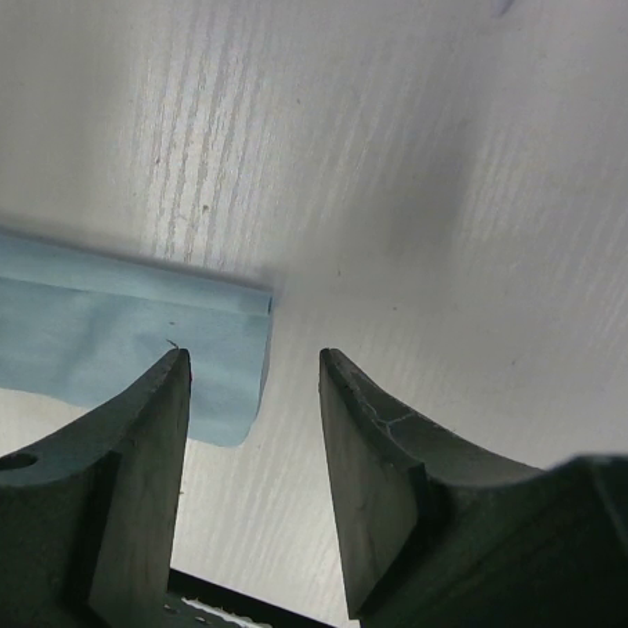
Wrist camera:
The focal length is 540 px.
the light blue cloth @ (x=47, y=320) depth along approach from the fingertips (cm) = 4
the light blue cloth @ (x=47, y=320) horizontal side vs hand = left
